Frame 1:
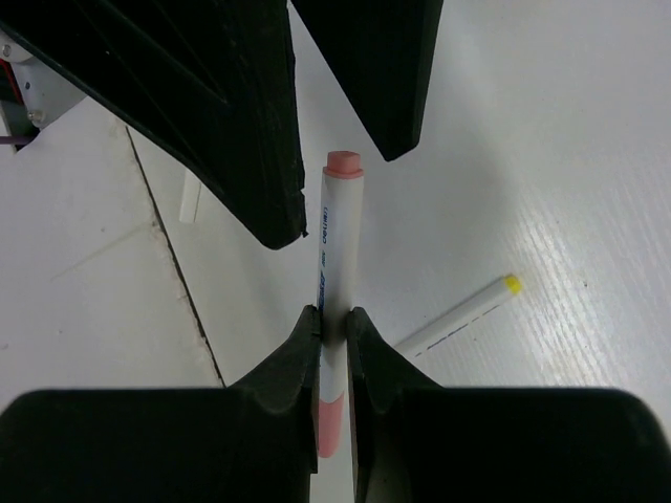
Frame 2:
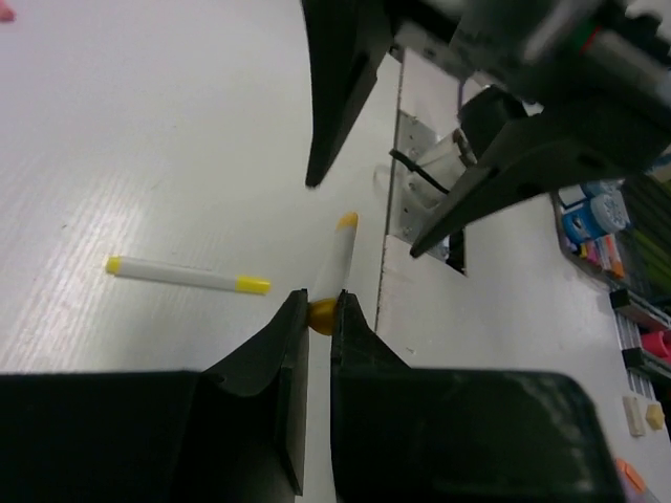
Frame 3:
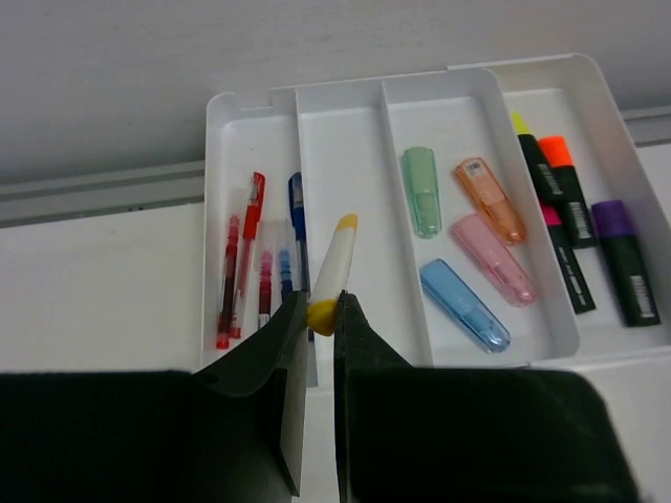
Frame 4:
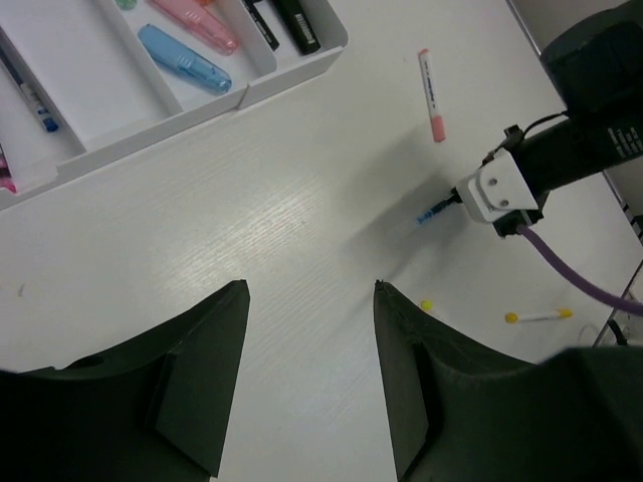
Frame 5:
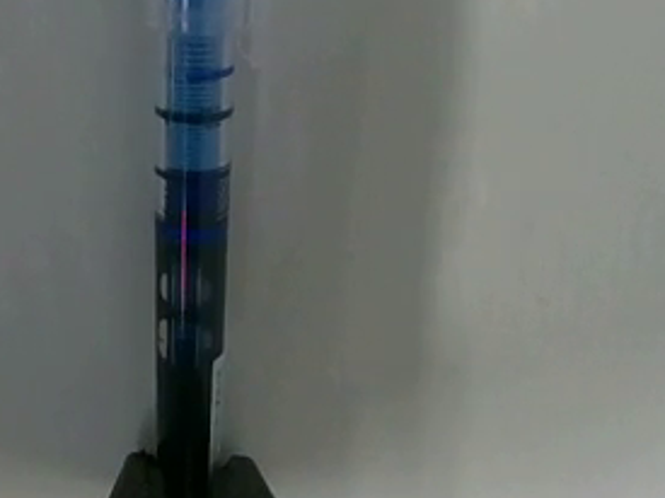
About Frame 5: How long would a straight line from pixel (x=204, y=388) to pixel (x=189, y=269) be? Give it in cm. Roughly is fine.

2

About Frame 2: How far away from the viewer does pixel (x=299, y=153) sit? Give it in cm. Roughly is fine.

43

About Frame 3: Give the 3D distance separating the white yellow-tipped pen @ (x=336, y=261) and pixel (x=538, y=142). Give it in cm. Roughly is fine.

29

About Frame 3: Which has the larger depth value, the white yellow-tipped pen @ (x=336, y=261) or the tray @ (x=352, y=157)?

tray

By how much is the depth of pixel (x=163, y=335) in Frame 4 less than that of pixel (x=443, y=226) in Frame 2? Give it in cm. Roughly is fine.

9

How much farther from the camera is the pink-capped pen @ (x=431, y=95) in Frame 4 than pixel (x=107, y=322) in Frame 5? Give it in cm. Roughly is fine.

37

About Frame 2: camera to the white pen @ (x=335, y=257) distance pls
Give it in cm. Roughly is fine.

17

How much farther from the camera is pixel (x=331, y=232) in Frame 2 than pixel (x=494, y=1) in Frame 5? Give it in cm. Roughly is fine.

29

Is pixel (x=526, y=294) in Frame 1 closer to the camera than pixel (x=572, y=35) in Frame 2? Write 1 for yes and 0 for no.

0

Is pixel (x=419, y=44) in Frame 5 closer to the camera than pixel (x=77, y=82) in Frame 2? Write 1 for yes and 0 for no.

1

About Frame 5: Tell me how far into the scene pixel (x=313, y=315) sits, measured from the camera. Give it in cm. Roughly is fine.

14

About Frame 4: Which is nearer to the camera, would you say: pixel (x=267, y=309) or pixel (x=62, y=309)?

pixel (x=62, y=309)

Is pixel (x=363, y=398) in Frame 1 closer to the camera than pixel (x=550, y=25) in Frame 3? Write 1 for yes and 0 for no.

1

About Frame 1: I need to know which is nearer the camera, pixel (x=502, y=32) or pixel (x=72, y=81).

pixel (x=72, y=81)

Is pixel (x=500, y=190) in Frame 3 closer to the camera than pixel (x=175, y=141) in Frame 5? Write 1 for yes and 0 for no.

0

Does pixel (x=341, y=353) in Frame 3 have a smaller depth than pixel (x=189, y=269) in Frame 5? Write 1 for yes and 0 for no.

1

